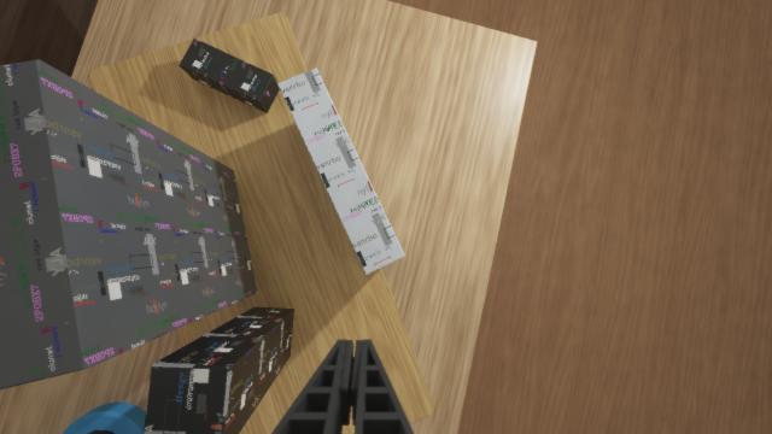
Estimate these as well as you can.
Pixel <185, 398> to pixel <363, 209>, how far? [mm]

177 millimetres

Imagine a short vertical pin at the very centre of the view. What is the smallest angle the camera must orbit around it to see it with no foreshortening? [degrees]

84 degrees

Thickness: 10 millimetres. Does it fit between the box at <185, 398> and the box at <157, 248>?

yep

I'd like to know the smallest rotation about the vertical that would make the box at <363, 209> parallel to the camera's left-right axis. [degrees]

65 degrees

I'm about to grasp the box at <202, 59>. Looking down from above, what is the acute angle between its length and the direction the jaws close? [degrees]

24 degrees

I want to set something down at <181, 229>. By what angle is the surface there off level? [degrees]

90 degrees

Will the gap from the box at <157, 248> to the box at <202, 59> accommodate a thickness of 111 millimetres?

nope

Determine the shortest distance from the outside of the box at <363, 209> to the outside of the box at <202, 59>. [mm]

35 millimetres

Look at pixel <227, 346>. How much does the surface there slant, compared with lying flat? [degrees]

90 degrees

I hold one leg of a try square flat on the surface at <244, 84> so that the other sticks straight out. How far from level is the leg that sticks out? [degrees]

90 degrees

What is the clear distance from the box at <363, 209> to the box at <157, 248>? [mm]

89 millimetres

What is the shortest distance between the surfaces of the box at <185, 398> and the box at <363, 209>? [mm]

90 millimetres

